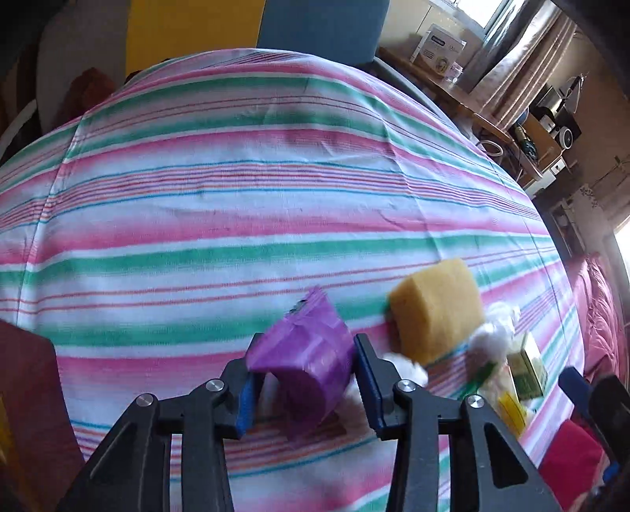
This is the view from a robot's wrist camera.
Which is at less depth: the surface at <349, 268> or the purple roll located at <305, 351>? Answer in JSON. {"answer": "purple roll located at <305, 351>"}
how far away is the surface at <314, 195> from the camera in this shot
Report lengths in metres. Answer in JSON. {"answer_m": 0.179}
How far off is the surface at <352, 390> from whoever took this picture in metres? Answer in JSON. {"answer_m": 0.108}
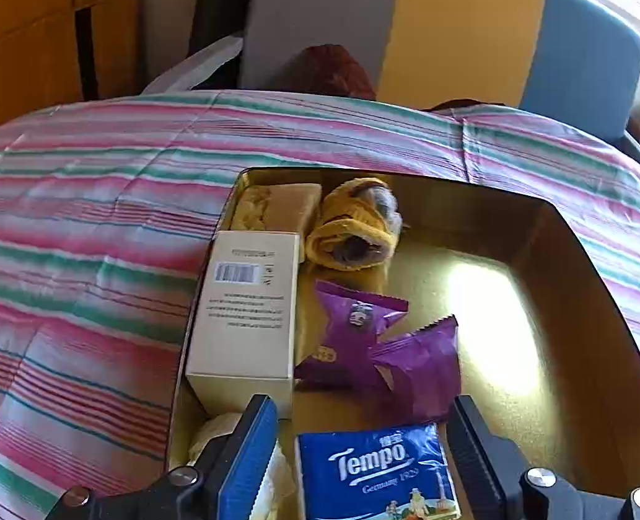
Which is at less depth: the beige carton located at <246, 321> or the surface at <357, 16>? Answer in JSON. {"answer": "beige carton located at <246, 321>"}
how far away is the surface at <476, 381> from the camera in this shot
Report lengths in metres. Answer in JSON. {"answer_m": 0.227}
How far off is the surface at <419, 283> from whoever took this picture in metres? Answer in JSON. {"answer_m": 0.286}
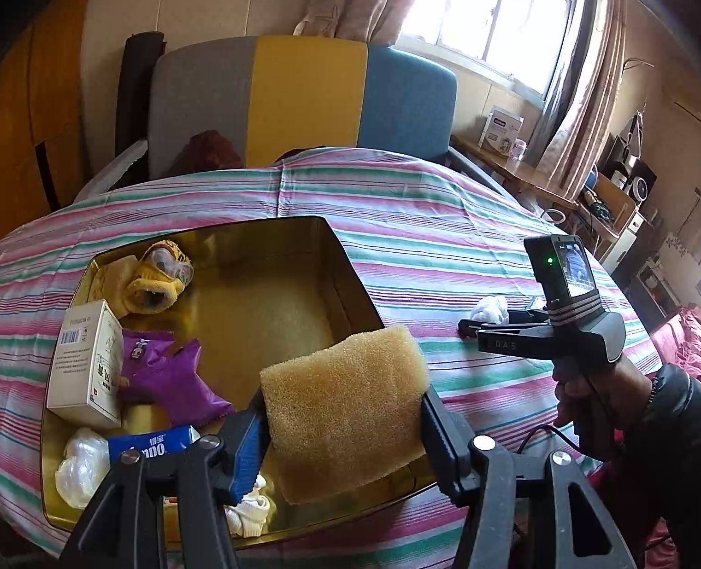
Which is at less depth: the tan sponge located at <347, 414> or the surface at <466, 364>? Answer in JSON. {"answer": "tan sponge located at <347, 414>"}
how far away is the gold tin box located at <352, 285> from the camera in this shot
Report lengths in metres. Answer in JSON. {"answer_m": 0.250}
How far off is the purple packet located at <167, 381> from whoever took this picture in metres? Answer in JSON. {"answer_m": 0.152}
